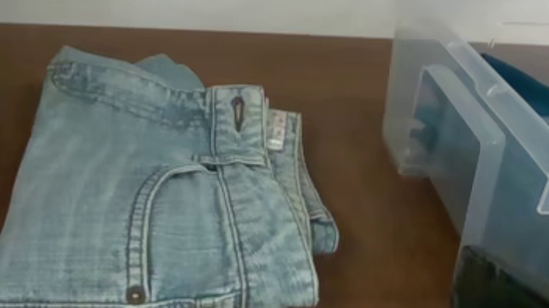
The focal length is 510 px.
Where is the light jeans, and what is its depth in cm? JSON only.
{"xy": [163, 189], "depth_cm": 30.8}
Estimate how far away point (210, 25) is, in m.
0.636
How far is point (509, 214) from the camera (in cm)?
25.8
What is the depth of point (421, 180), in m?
0.392
